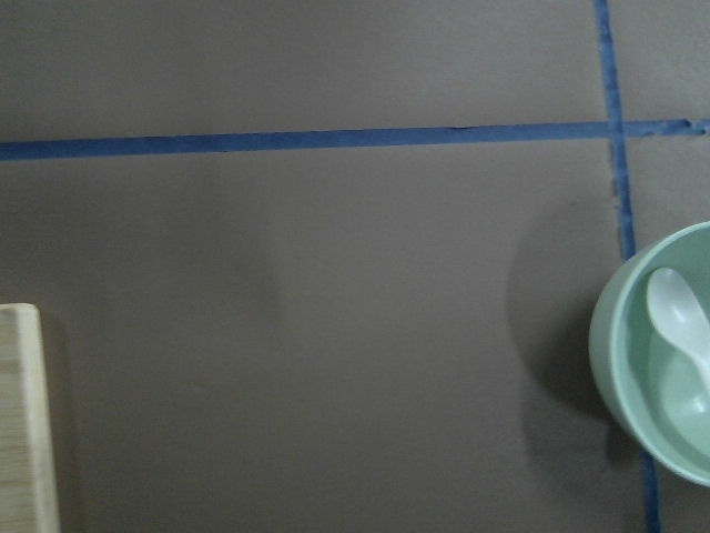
what is distance of the surface at column 261, row 193 to the camera
Round it. -> About 29 cm.
Does the surface at column 163, row 119 sit beyond the 60 cm mark from the camera? Answer yes or no. -> No.
What's the range from the camera to the surface at column 69, row 209? Round it. -> About 28 cm.
is the camera less than 20 cm away from the surface at column 550, row 180
Answer yes or no. -> No.
